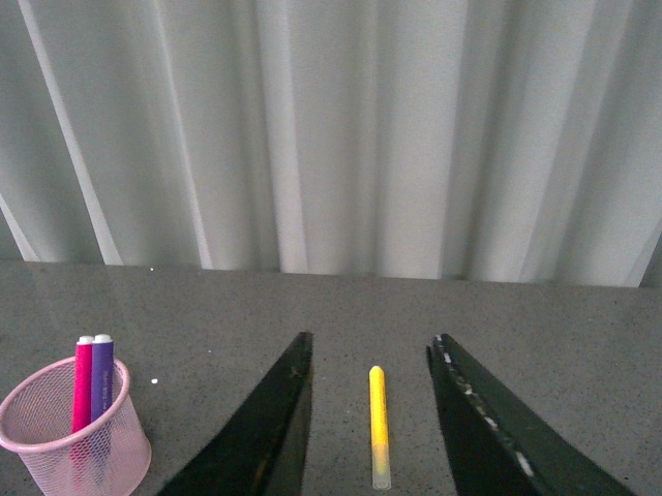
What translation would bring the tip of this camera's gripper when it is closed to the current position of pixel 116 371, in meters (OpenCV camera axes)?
(-0.185, 0.076, 0.238)

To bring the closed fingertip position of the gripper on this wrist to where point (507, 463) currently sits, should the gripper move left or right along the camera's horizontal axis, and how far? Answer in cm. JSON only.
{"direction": "right", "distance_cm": 1.9}

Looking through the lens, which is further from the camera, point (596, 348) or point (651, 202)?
point (651, 202)

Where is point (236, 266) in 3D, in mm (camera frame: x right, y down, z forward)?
(-157, 22, 683)

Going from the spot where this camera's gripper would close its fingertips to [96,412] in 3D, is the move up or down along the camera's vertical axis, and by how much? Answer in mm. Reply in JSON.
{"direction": "down", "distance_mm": 102}

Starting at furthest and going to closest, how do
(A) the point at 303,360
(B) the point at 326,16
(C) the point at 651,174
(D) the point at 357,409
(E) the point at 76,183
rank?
1. (E) the point at 76,183
2. (C) the point at 651,174
3. (B) the point at 326,16
4. (D) the point at 357,409
5. (A) the point at 303,360

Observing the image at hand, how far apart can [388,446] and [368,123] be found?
1.310 ft

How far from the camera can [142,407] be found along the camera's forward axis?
0.430 metres

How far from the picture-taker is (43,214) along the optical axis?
0.650 metres

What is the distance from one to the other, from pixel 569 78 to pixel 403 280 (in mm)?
338

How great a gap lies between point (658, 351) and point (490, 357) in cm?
20.5

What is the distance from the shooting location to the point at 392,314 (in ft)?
1.852

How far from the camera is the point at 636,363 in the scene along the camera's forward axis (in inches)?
18.73

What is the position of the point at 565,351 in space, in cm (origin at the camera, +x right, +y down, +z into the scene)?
(28.4, 12.0, 49.5)

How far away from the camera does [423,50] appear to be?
48.1cm

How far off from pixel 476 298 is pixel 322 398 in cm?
28.6

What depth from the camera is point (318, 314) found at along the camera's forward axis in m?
0.566

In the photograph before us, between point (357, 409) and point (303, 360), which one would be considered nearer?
point (303, 360)

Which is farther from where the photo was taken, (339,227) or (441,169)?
(339,227)

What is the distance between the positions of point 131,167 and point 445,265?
498 millimetres

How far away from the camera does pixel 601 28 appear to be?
0.453 meters

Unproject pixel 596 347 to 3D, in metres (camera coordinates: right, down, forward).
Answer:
(0.325, 0.116, 0.499)

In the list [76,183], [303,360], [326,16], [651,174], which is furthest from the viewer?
[76,183]

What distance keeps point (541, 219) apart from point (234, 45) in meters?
0.471

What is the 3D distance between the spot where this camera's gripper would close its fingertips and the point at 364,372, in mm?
389

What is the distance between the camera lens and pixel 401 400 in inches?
17.09

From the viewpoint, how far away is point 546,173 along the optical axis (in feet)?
1.736
